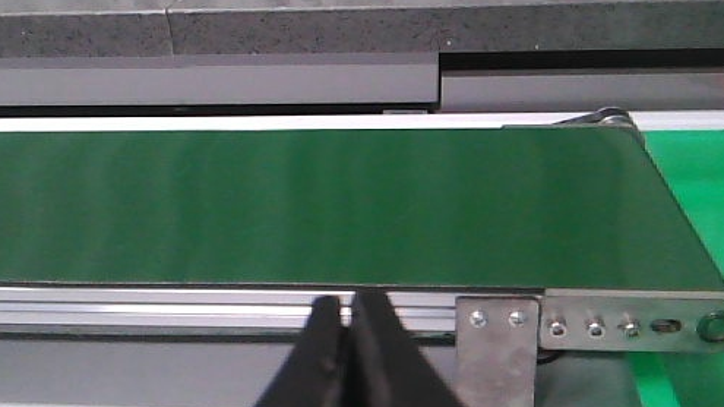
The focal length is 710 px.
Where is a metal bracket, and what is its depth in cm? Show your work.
Location: (496, 350)
Edges: (455, 357), (535, 362)
Apparent size = sqrt((535 - 455)**2 + (362 - 357)**2) = 80 px
True size ~ 3.4 cm
Depth = focal length * true size / apparent size = 710 * 3.4 / 80 = 30.2 cm
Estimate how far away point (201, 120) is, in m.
0.637
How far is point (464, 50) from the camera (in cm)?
58.2
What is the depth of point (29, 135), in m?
0.458
